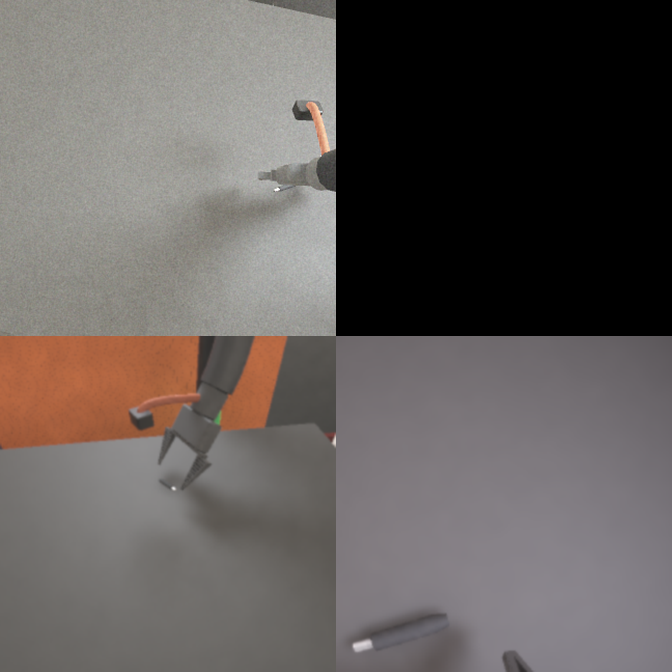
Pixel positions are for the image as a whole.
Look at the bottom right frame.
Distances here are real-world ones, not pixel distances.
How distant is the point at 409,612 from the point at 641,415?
19.2 cm

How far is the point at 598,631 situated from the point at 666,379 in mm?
191

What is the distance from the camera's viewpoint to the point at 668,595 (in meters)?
0.185

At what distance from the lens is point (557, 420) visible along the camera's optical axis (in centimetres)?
18.1

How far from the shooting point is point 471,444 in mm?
164

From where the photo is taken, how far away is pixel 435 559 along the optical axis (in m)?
0.148

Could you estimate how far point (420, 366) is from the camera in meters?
0.166

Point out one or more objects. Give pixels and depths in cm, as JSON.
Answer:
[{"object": "plug", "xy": [402, 632], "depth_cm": 12.9}]

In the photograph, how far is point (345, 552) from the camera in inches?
5.39

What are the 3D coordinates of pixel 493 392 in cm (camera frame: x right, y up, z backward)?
(-0.2, 6.3, -17.3)

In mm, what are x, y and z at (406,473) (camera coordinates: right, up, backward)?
(-48, 16, -152)

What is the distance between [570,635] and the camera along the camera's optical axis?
0.530ft

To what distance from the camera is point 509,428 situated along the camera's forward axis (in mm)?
171

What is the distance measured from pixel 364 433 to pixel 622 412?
16.0cm
